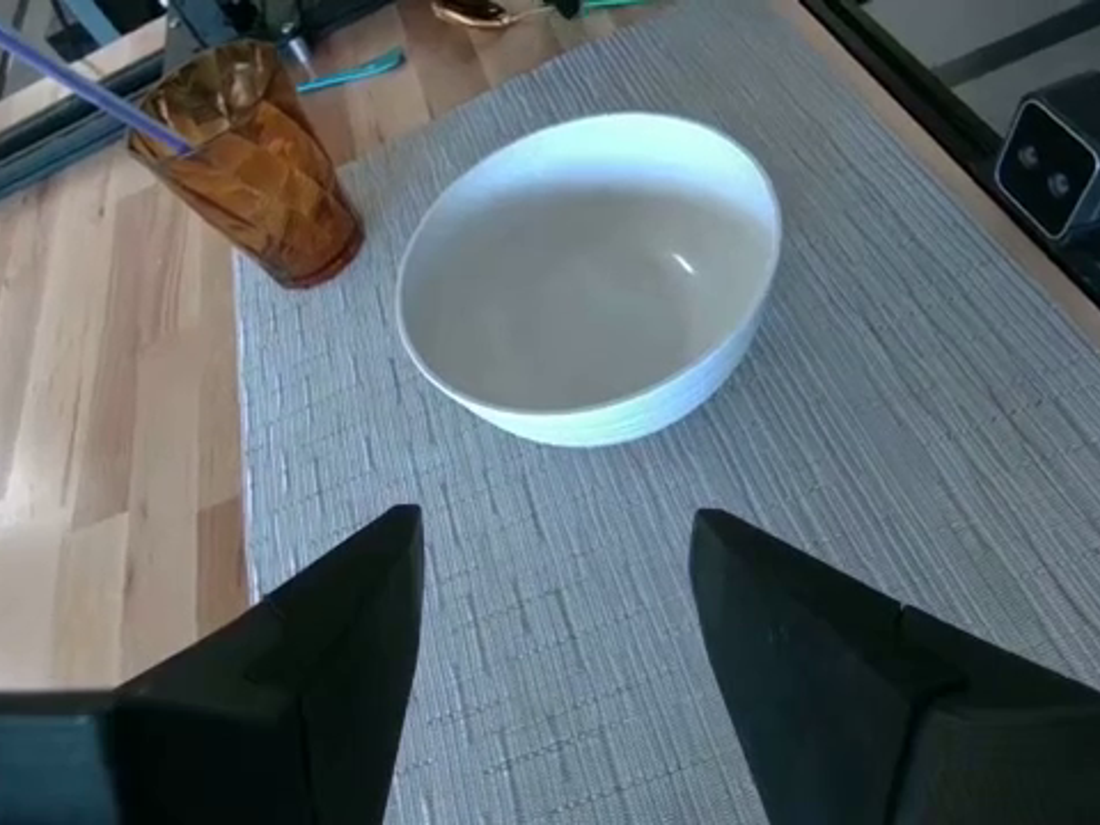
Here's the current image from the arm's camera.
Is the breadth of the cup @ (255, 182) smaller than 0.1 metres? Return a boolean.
True
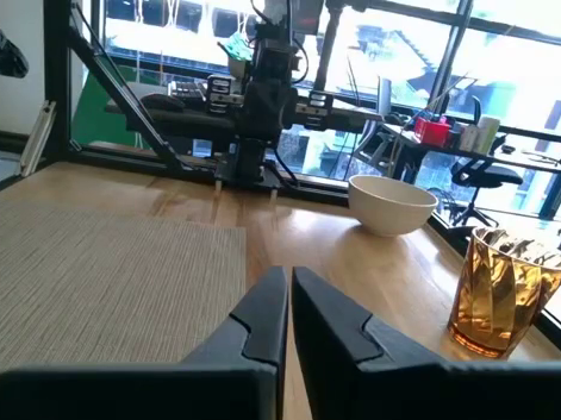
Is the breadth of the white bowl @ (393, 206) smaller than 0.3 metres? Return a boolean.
True
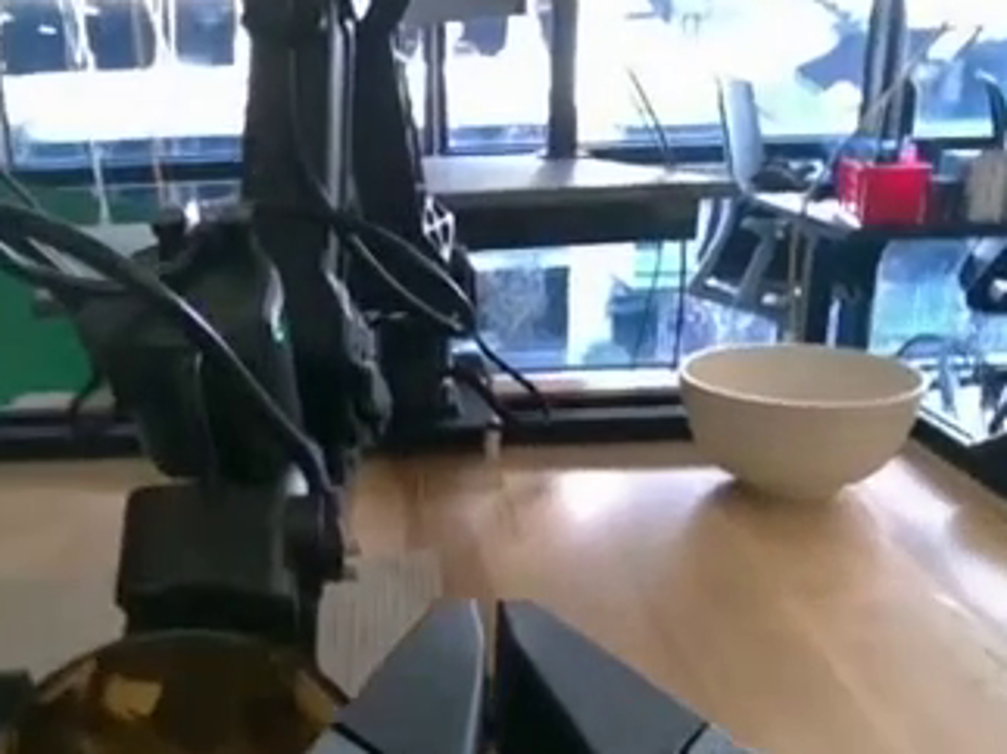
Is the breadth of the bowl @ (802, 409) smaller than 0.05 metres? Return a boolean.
False
